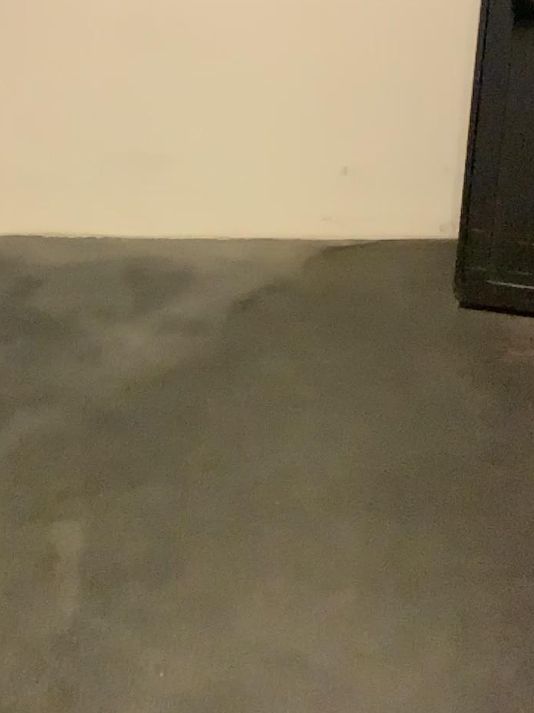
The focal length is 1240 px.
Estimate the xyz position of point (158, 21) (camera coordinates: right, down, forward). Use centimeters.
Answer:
(-30, -93, 339)

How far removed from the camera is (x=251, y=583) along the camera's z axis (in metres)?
2.32

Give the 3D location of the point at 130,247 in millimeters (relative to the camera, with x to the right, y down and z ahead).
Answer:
(-407, -323, 3648)

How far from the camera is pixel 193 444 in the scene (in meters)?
2.73

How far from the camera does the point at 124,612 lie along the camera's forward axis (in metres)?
2.25

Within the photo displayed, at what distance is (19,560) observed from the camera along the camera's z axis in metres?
2.37

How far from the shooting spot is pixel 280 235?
3.69 meters

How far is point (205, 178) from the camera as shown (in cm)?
363

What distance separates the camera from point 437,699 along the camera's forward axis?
6.77ft

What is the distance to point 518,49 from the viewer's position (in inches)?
116

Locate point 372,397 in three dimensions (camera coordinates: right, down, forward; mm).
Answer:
(247, 96, 2901)

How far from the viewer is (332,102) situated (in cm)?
350
